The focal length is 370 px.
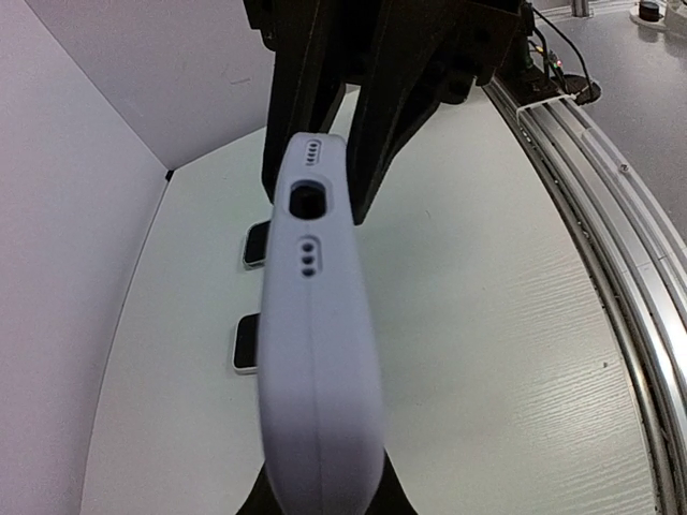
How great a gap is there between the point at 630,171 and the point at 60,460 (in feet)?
2.896

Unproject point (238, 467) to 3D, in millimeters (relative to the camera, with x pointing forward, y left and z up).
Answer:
(335, 101, -230)

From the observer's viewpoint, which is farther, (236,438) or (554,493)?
(236,438)

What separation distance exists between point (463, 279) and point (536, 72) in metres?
0.388

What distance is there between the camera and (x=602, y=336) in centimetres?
26.2

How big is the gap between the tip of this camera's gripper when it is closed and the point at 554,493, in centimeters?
25.3

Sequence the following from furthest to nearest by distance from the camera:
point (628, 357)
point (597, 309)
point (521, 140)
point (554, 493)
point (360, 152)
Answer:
point (521, 140) > point (597, 309) > point (628, 357) > point (554, 493) > point (360, 152)

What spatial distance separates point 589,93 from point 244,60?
638mm

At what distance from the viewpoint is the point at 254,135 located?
752 millimetres

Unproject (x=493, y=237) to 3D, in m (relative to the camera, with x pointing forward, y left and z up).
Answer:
(0.372, -0.174, 0.015)

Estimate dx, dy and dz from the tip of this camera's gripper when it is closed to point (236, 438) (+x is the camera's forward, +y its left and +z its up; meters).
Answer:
(0.264, 0.106, -0.153)

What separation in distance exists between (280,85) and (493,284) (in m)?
0.320

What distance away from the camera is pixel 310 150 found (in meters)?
0.073

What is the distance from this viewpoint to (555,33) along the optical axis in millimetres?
530

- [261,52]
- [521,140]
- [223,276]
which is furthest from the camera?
[261,52]

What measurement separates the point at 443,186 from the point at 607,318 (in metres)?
0.254

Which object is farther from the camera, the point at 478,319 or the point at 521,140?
the point at 521,140

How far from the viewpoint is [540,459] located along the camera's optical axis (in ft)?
0.758

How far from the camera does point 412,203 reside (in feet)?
1.476

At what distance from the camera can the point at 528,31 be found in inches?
16.57

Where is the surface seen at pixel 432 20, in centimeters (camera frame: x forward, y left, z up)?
(7.8, -2.5, 5.9)

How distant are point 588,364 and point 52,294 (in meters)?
0.734

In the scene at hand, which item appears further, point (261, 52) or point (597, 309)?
point (261, 52)

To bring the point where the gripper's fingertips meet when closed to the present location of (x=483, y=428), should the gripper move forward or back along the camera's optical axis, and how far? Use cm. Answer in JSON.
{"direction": "forward", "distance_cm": 17.5}

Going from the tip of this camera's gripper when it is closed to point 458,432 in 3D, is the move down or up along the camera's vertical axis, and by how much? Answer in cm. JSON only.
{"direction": "down", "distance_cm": 10.3}

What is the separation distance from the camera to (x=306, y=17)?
0.263 ft

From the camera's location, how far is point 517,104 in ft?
1.505
